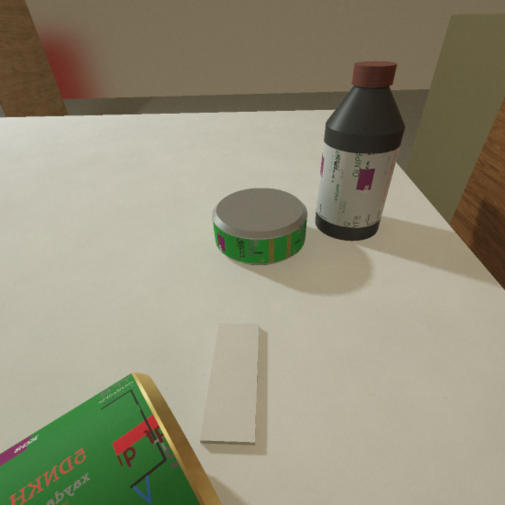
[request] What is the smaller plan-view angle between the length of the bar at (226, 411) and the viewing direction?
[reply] roughly 4°
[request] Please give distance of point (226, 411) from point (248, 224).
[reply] roughly 13.9 cm
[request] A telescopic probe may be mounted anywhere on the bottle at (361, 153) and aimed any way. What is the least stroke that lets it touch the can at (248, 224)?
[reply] roughly 1.7 cm
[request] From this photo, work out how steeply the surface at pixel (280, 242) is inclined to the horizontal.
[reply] roughly 90°
